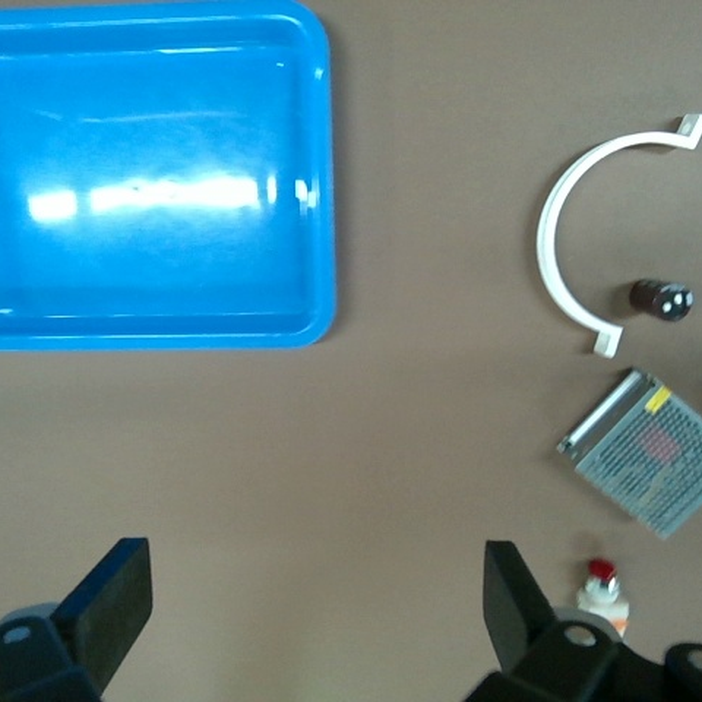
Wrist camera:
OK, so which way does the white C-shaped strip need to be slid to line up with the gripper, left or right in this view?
left
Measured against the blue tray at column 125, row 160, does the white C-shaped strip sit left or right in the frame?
right
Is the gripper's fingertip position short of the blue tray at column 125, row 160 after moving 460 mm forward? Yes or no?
no
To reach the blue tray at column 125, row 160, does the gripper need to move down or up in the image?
up
